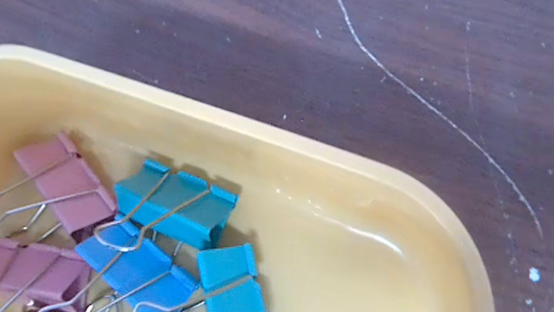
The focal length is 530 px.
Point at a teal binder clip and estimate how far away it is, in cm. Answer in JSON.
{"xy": [167, 202], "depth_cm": 25.0}
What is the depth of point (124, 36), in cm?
29.2
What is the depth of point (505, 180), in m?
0.24
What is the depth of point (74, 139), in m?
0.28
